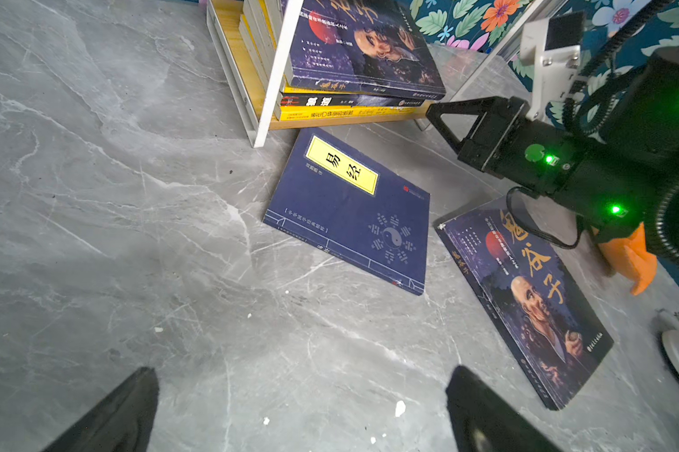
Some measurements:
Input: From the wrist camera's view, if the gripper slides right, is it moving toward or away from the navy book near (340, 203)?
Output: Toward.
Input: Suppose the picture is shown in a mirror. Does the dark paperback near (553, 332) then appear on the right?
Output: No.
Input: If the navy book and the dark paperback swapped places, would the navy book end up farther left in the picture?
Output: No.
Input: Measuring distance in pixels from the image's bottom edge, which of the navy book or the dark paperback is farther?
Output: The navy book.
